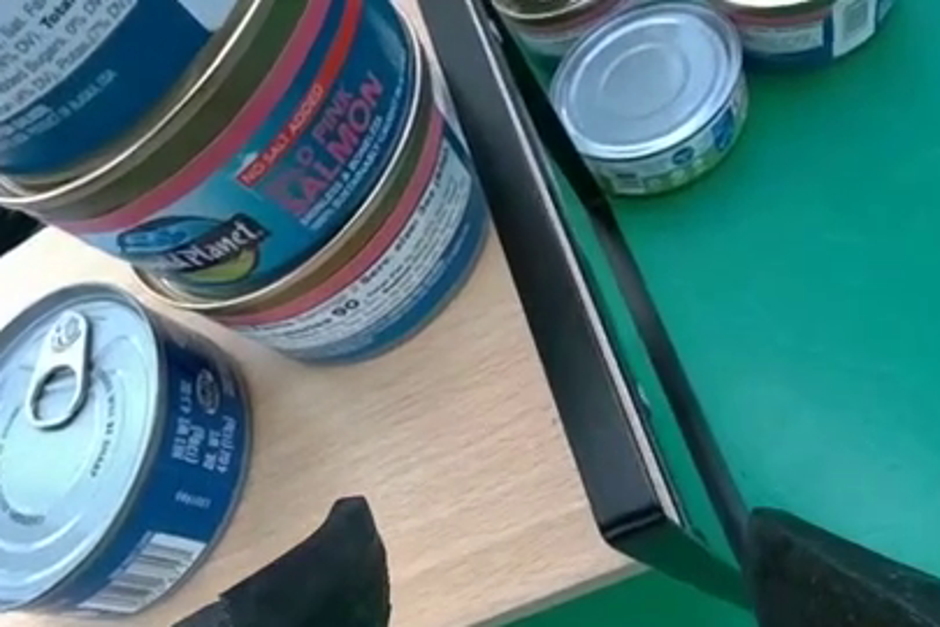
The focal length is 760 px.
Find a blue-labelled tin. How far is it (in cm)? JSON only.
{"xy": [226, 196], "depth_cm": 13.1}
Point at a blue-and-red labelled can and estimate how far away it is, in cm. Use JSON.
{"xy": [19, 70], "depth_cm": 10.2}
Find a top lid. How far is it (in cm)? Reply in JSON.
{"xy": [45, 437], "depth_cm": 19.2}
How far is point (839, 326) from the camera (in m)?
0.296
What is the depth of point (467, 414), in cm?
17.5
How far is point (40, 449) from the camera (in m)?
0.191
